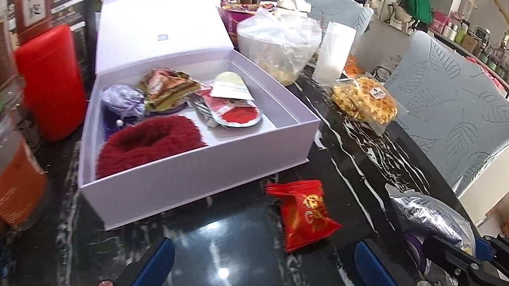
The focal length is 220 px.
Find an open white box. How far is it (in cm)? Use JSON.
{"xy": [198, 179], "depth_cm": 18.2}
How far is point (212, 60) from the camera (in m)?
0.322
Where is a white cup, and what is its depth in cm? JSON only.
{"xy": [336, 52], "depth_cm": 35.5}
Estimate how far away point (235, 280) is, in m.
0.157
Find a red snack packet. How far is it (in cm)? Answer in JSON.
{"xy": [305, 213], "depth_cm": 17.2}
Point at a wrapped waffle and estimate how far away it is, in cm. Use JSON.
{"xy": [365, 101], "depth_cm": 29.7}
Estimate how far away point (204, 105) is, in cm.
26.5
